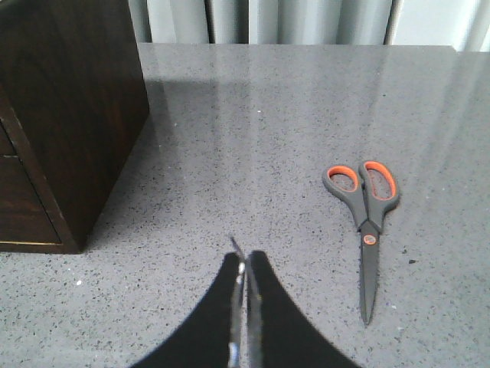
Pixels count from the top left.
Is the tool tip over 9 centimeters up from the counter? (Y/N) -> Y
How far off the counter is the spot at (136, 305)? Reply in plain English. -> Relative to the counter, the height of the spot at (136, 305) is 0.0 centimeters.
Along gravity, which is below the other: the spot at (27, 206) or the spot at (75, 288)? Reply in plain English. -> The one that's lower is the spot at (75, 288).
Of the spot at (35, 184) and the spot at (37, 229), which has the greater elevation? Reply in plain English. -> The one that's higher is the spot at (35, 184).
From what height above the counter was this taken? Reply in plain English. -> The lens's height over the counter is 27.9 centimeters.
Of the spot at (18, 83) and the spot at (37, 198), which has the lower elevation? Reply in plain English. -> The one that's lower is the spot at (37, 198).
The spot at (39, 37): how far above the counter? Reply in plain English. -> The spot at (39, 37) is 17.9 centimeters above the counter.
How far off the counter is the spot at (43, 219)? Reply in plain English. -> Relative to the counter, the height of the spot at (43, 219) is 4.8 centimeters.
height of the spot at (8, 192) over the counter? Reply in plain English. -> Relative to the counter, the height of the spot at (8, 192) is 8.0 centimeters.
